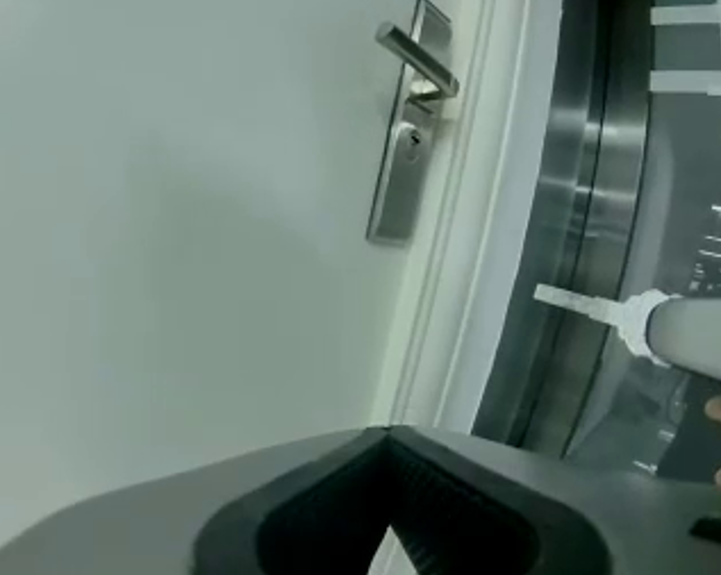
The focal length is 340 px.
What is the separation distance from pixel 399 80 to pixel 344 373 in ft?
1.25

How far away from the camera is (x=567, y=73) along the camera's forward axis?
56.3 cm

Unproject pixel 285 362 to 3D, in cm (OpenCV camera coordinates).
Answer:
(-8.3, 8.3, 37.6)

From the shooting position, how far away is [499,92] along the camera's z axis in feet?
1.43

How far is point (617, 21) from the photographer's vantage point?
1.781ft

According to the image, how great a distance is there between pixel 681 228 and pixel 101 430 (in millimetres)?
932

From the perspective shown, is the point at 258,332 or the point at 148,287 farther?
the point at 258,332

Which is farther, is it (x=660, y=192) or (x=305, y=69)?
(x=660, y=192)

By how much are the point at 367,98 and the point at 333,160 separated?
3.42 inches

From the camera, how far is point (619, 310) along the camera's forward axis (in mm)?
123

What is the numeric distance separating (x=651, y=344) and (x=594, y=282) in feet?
2.14

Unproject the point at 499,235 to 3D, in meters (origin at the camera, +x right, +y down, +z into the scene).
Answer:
(0.237, -0.088, 0.554)

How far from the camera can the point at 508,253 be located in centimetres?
59.2

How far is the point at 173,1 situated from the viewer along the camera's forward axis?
0.691 ft

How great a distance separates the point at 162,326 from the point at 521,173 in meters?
0.59

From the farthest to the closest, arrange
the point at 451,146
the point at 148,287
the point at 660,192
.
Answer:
the point at 660,192, the point at 451,146, the point at 148,287

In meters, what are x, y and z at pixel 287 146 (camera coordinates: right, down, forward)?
(-0.073, -0.138, 0.318)

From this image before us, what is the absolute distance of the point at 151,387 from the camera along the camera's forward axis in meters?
0.29

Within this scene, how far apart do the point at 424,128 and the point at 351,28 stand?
0.15 meters

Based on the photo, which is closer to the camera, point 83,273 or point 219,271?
point 83,273

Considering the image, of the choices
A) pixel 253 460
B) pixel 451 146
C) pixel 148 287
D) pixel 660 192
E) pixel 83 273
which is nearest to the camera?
pixel 253 460

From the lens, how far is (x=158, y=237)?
10.40 inches

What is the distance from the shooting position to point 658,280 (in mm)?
547
